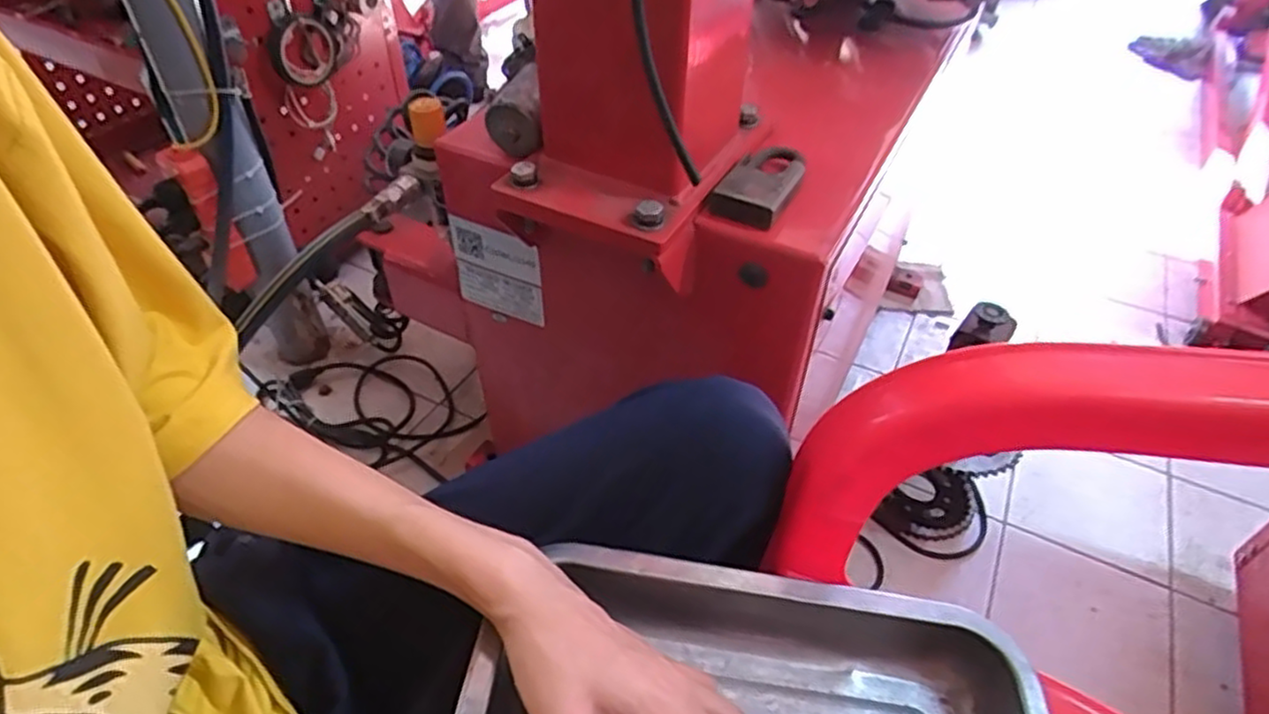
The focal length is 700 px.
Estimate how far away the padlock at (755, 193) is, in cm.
54.3
